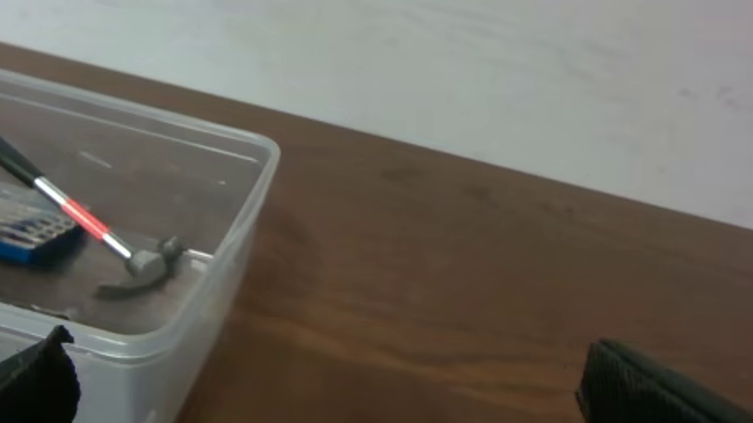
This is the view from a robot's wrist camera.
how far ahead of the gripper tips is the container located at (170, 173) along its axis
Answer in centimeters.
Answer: approximately 25.8 cm
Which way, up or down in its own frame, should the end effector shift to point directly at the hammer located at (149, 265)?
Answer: down
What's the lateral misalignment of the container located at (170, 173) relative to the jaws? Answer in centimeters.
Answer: left by 10.5 cm
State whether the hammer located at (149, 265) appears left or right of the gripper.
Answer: left
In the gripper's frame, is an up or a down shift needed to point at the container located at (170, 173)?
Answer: down
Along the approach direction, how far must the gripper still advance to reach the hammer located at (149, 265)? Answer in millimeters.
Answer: approximately 218 mm
